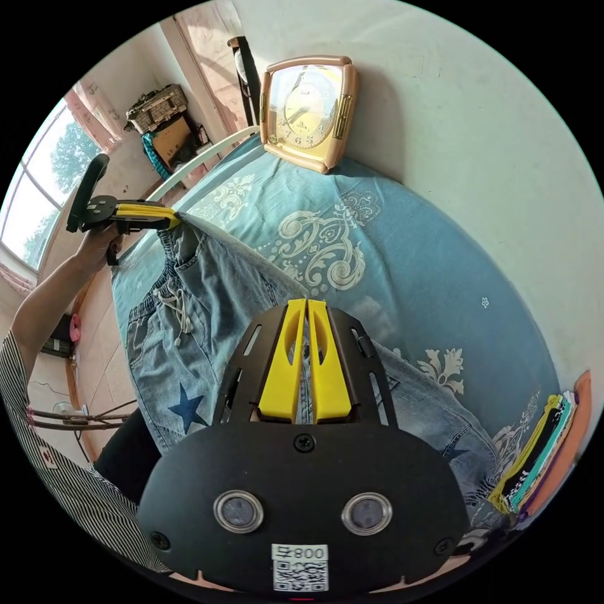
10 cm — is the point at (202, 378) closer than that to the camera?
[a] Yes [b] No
[b] No
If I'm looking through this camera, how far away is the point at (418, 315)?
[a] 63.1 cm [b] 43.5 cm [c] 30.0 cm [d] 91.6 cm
[c] 30.0 cm
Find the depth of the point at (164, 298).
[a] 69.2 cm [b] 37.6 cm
[b] 37.6 cm
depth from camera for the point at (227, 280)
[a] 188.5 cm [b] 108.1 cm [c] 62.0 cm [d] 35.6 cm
[d] 35.6 cm
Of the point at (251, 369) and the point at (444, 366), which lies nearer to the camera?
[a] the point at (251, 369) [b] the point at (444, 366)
[a] the point at (251, 369)
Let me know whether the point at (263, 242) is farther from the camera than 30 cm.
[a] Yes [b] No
[a] Yes
